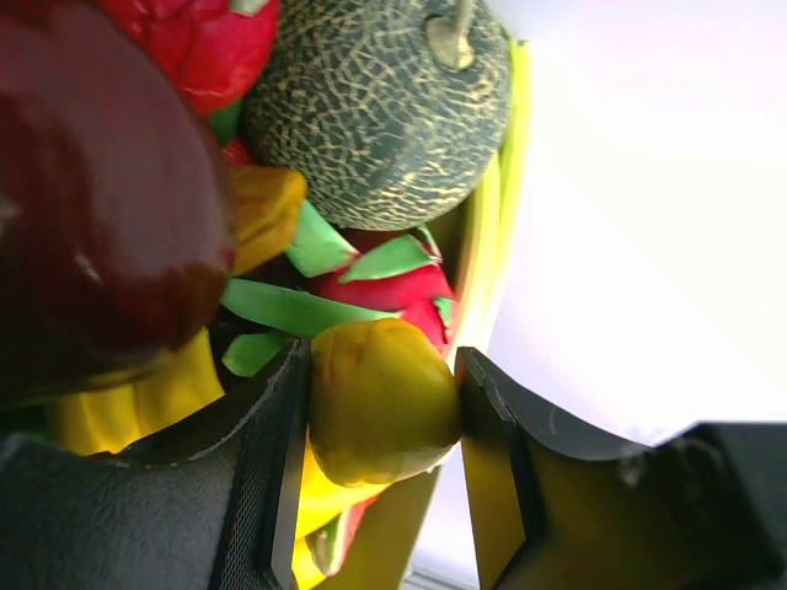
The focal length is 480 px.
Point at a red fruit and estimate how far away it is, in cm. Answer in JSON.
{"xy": [118, 197], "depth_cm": 8.5}
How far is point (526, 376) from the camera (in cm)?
47.9
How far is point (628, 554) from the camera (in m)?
0.049
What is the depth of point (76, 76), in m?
0.078
